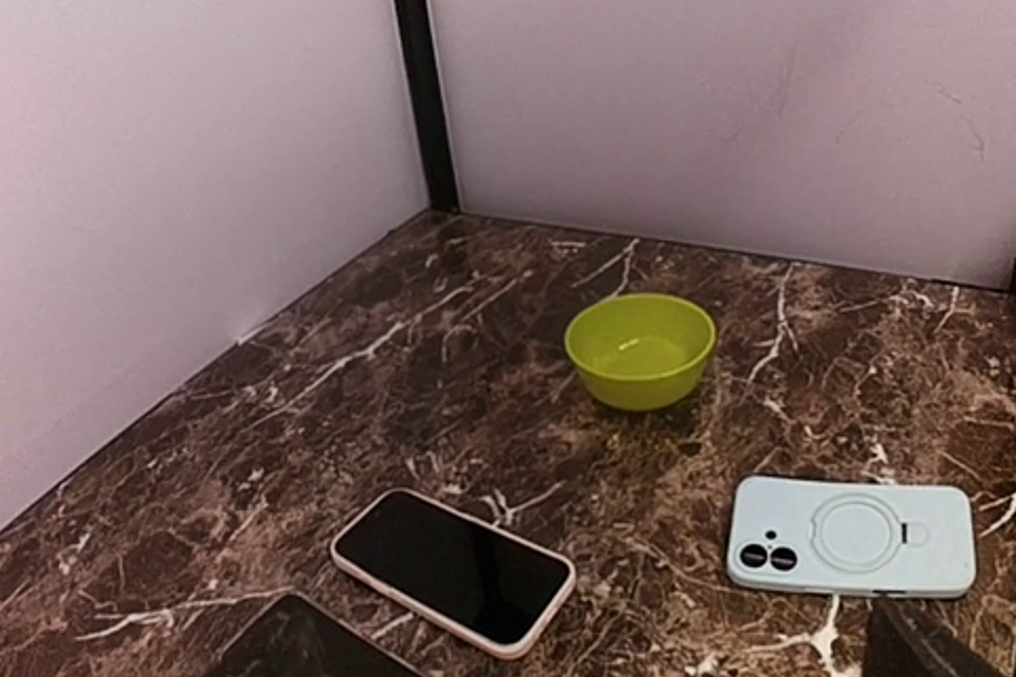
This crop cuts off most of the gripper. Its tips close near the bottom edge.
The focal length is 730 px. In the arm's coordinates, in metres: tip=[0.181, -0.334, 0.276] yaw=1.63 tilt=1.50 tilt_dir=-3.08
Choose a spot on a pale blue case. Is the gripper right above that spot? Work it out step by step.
Pale blue case: at (802, 534)
Where the gripper would land: below the picture
Gap right in the picture ≈ 0.105 m
Gap up in the picture ≈ 0.222 m
Picture right, in the arm's axes = (cos(yaw), sin(yaw)) = (cos(1.63), sin(1.63)) = (-0.059, 0.998)
Picture up, in the arm's axes = (-sin(yaw), cos(yaw)) = (-0.998, -0.059)
Move = gap right × picture right + gap up × picture up = 0.105 × (-0.059, 0.998) + 0.222 × (-0.998, -0.059) = (-0.228, 0.092) m
Goal = tip + move = (0.181, -0.334) + (-0.228, 0.092) = (-0.047, -0.242) m
Length of the move = √((-0.228)² + 0.092²) = 0.246 m
Lined up (within 0.02 m)? 0.246 ≥ 0.02, so no
